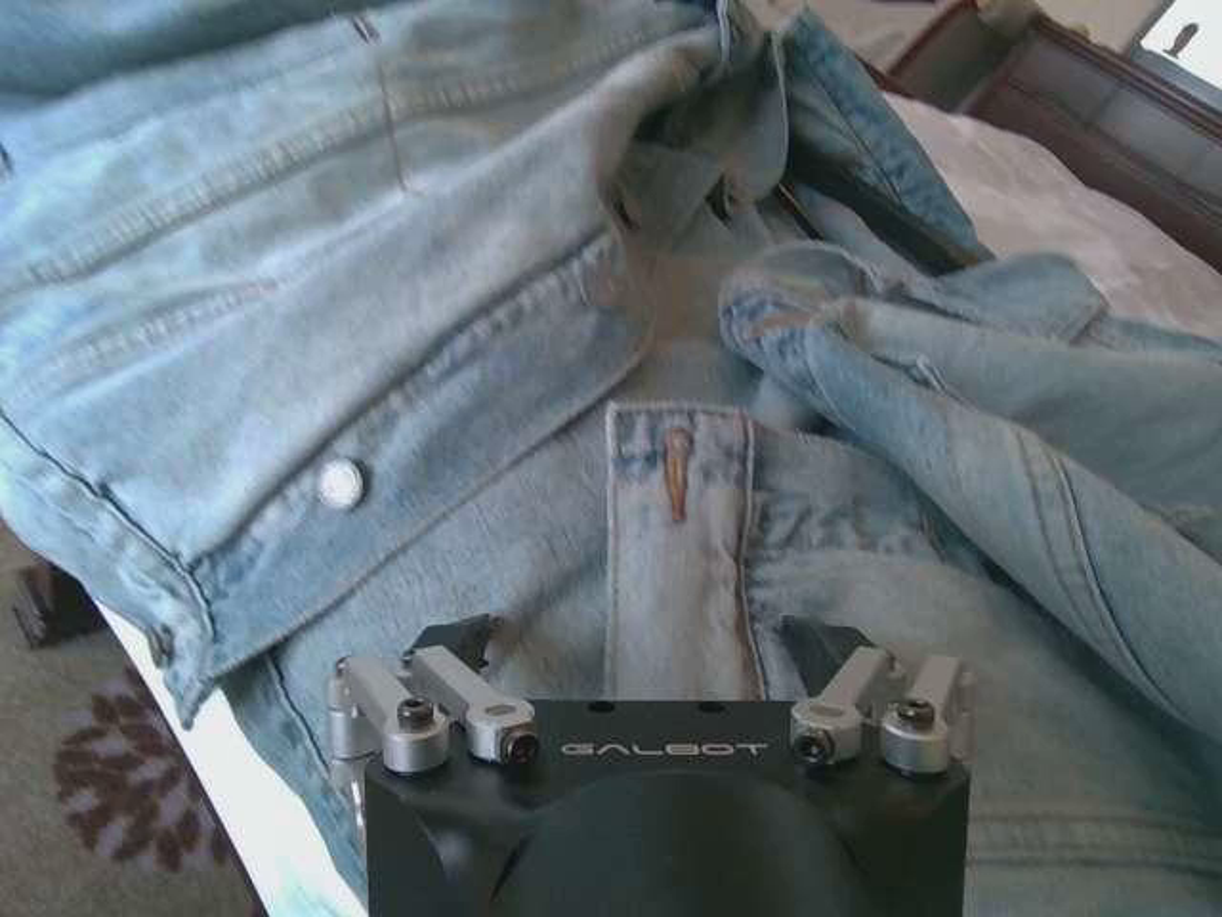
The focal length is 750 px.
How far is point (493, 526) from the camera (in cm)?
23.7
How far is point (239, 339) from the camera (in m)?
0.239
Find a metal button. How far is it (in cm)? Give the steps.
Position in the image: (342, 482)
Edge pixels: (318, 475), (367, 492)
Span in the image = sqrt((367 - 318)**2 + (492 - 475)**2) = 52 px
Physical span ~ 1.6 cm
Depth = focal length * physical span / span in the image = 750 * 1.6 / 52 = 23.1 cm
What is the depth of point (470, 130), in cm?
28.1
